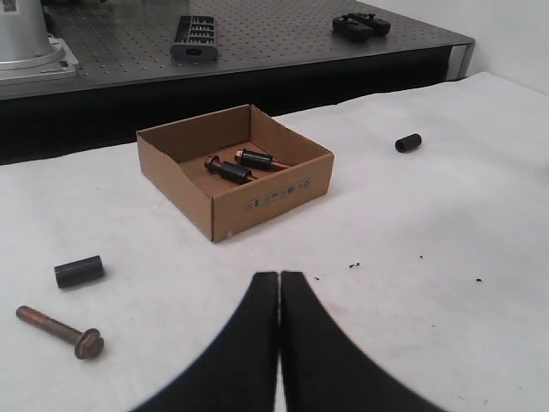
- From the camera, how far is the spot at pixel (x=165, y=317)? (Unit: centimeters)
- 30.8 cm
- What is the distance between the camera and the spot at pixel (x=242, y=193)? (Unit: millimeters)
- 377 mm
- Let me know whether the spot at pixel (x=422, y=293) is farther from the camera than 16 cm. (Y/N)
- Y
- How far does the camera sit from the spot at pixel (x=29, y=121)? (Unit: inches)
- 19.5 in
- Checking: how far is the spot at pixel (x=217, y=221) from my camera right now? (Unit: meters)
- 0.372 m
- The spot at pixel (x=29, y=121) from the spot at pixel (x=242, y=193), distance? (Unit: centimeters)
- 29.2 cm
